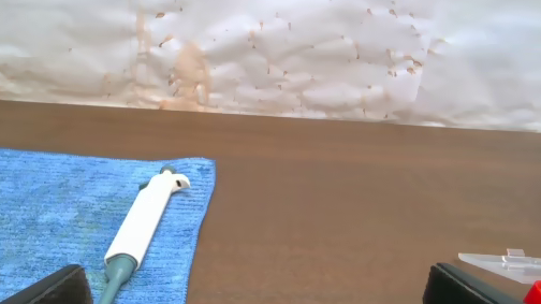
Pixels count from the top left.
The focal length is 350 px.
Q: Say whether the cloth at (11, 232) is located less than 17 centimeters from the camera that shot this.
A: no
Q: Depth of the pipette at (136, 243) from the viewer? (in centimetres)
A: 30.2
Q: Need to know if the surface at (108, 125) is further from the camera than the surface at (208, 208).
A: yes
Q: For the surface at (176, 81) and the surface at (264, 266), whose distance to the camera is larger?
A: surface at (176, 81)
